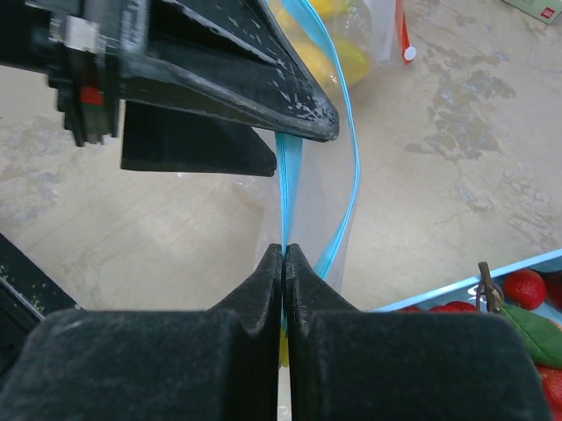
Query: Depth estimate for point (461, 110), please. Report lengths in inches.
Result: 16.9in.
Query: whether point (266, 377) is farther from the viewer than point (190, 273)
Result: No.
Query: From where this photo was taken, how far away is the red-zipper bag at (399, 35)? Report lengths in inches.
Result: 15.7in.
Query: Point (216, 165) from point (458, 128), distance? Report lengths in inches.
Result: 14.2in.
Query: Guess how far point (165, 31) is from the lens. Report lengths in inches.
Result: 4.1in.
Query: Work out how far point (458, 128) is from the camera's viewpoint. Report lengths in inches.
Result: 16.6in.
